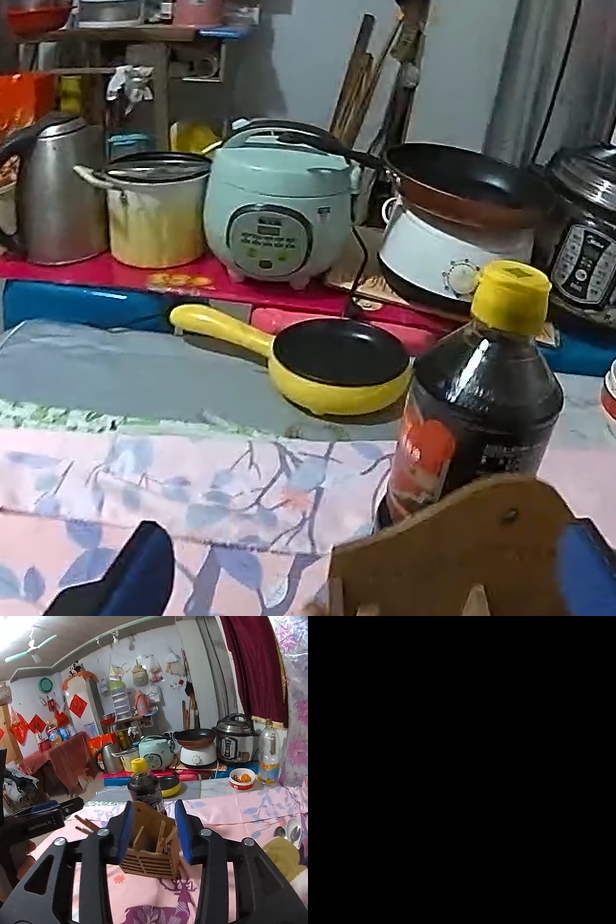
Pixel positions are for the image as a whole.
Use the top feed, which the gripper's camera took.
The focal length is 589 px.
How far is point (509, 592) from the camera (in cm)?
26.8
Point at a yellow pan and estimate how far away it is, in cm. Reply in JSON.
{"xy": [342, 369], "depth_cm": 61.3}
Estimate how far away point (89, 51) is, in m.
1.596
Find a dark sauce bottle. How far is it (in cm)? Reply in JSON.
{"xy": [481, 412], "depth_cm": 25.7}
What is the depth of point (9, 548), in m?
0.372
